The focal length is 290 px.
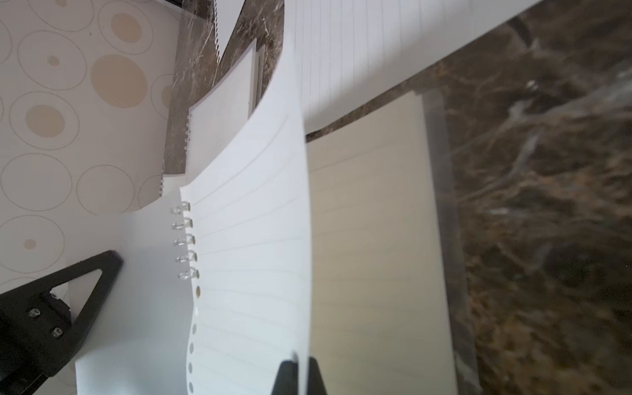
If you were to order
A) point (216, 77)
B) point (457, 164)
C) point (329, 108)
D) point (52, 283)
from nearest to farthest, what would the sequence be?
point (457, 164) → point (329, 108) → point (52, 283) → point (216, 77)

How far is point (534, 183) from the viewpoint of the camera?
7.8 centimetres

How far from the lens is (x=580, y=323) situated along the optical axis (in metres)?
0.067

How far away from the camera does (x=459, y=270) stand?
0.089m

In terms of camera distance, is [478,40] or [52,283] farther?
[52,283]

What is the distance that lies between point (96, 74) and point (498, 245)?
0.762 metres

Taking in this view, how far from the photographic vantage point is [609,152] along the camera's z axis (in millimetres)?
68

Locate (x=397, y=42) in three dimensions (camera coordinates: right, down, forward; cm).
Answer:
(3.3, -5.8, 12.1)

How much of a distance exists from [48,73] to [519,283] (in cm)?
77.7

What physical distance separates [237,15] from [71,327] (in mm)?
300

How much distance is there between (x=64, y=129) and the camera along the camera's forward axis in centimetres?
55.2

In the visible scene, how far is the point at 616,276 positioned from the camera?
6.4 centimetres

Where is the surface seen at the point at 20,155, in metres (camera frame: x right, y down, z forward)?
(-0.556, -0.074, 0.512)

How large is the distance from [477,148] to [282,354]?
0.356ft

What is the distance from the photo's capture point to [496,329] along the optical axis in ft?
0.261

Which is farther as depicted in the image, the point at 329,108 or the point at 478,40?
the point at 329,108

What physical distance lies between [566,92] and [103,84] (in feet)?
2.478

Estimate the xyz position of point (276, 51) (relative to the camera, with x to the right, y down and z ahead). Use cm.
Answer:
(-3.0, -9.9, 21.4)

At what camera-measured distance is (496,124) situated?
0.287ft

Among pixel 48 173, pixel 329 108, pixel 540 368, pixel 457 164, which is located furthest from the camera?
pixel 48 173

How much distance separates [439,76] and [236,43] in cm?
24.5

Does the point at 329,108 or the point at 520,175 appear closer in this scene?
the point at 520,175

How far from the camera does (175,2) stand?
66.4cm
